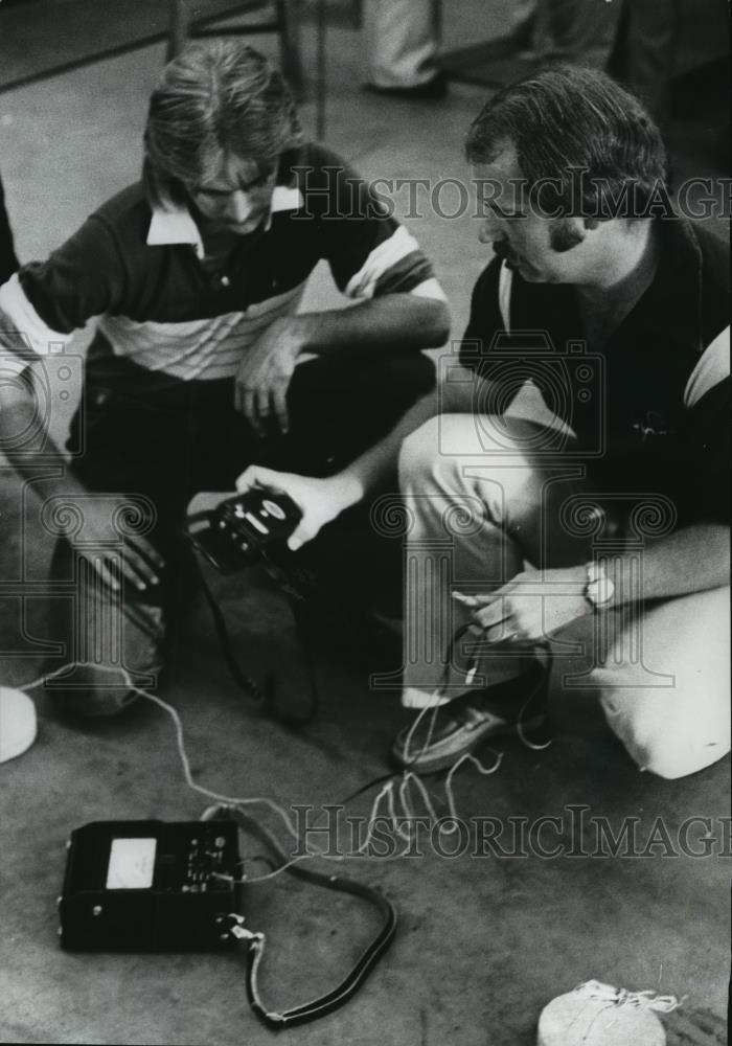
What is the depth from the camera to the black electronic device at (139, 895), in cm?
360.3
